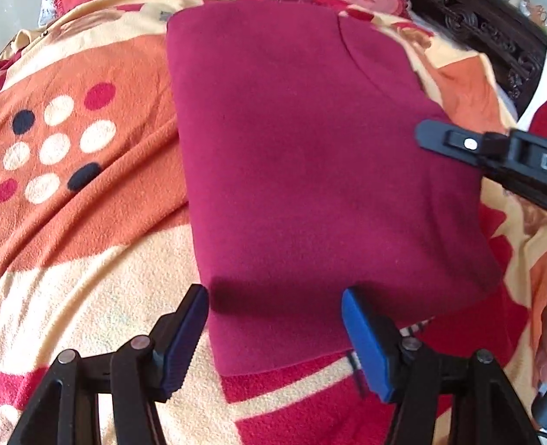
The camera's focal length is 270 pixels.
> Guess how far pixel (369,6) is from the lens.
~55.0 cm
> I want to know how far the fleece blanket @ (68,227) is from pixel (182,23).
~17.6 cm
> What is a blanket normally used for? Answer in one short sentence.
A blanket is normally used to keep people warm.
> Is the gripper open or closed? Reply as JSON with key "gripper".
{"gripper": "open"}
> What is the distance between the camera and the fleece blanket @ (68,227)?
~15.4 cm
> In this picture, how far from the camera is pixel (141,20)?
~22.7 cm
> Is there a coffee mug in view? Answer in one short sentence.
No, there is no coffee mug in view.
